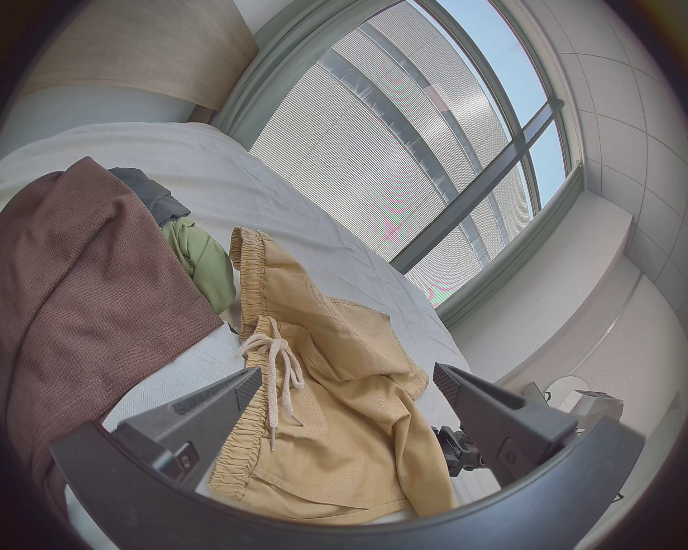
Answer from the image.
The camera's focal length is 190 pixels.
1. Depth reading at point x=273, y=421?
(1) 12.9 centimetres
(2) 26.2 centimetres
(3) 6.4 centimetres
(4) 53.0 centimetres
1
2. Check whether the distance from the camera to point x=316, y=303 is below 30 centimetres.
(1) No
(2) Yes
2
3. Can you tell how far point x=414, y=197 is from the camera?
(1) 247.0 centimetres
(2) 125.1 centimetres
2
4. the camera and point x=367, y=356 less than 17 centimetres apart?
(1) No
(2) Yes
1
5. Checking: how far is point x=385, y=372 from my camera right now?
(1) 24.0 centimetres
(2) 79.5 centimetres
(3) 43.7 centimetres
1
